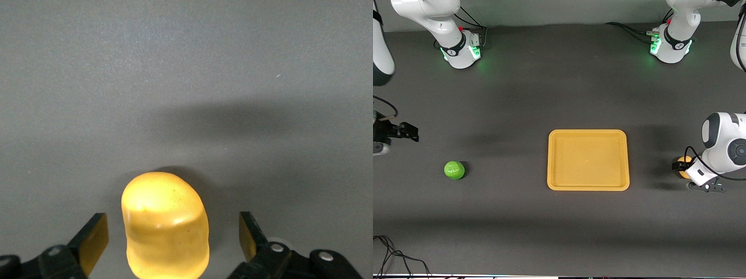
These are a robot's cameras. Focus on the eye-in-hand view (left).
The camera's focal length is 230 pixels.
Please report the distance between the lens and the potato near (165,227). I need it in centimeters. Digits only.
14.6
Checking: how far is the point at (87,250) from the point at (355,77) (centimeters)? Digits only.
21.4
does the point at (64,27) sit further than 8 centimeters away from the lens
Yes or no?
Yes.
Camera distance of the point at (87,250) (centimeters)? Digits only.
12.2
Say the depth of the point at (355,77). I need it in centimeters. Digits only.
16.8
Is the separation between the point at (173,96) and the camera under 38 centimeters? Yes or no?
Yes.
